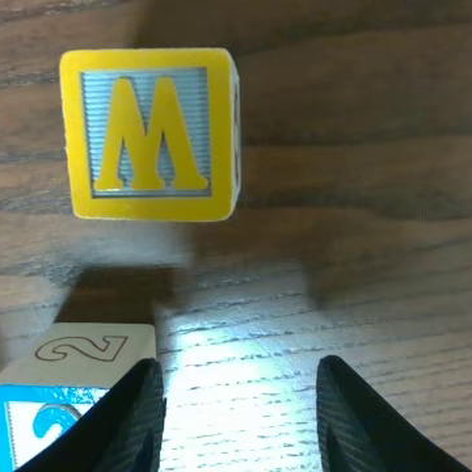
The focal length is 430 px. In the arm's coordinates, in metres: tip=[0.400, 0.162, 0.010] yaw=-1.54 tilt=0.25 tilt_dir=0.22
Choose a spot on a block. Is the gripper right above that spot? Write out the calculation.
Block: pixel (152, 123)
Where the gripper would land: (238, 346)
Error right in the image ≈ -0.014 m
Error up in the image ≈ 0.056 m
Image right, in the arm's axes = (cos(yaw), sin(yaw)) = (cos(-1.54), sin(-1.54)) = (0.031, -1.000)
Image up, in the arm's axes = (-sin(yaw), cos(yaw)) = (1.000, 0.031)
Move = error right × image right + error up × image up = -0.014 × (0.031, -1.000) + 0.056 × (1.000, 0.031) = (0.056, 0.016) m
New position = tip + move = (0.400, 0.162) + (0.056, 0.016) = (0.456, 0.178) m
Distance to move = √(0.056² + 0.016²) = 0.058 m
Lined up (within 0.02 m)? 0.058 ≥ 0.02, so no
